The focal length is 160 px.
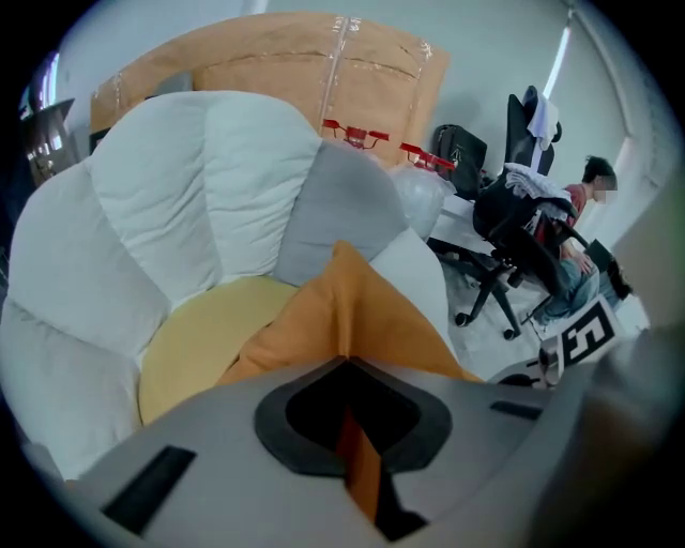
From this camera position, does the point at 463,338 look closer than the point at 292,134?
No

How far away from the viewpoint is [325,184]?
288 millimetres

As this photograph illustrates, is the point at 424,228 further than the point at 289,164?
Yes

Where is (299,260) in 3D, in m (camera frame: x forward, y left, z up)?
(0.312, 0.090, 0.028)

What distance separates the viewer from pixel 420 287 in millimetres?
314

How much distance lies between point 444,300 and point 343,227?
0.266 m

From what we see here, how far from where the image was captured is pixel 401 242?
13.38 inches

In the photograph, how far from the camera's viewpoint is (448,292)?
73.0cm

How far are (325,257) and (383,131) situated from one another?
1.945 ft

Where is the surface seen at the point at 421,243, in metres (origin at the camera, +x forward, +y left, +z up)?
(0.343, -0.174, 0.071)

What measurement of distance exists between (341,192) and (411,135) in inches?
20.85

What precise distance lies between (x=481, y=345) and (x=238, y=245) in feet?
2.983

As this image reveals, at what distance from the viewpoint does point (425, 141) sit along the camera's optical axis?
27.58 inches

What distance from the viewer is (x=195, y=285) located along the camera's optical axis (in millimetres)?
247

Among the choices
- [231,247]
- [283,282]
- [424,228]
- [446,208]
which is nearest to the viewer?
[231,247]

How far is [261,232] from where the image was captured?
0.918 ft

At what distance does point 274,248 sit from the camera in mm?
307

